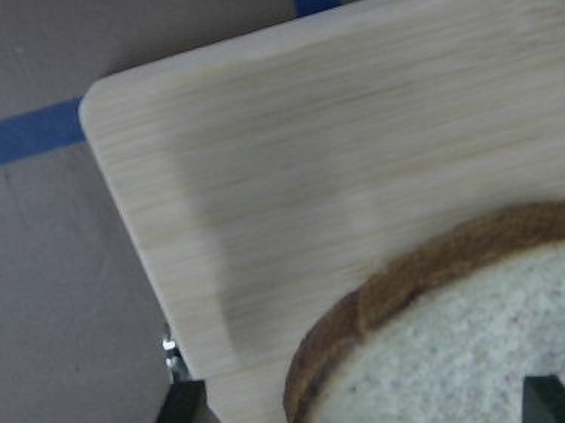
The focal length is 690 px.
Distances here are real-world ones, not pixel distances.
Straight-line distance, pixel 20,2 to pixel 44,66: 14 mm.
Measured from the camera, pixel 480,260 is 145 mm away.
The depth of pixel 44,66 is 150 mm.
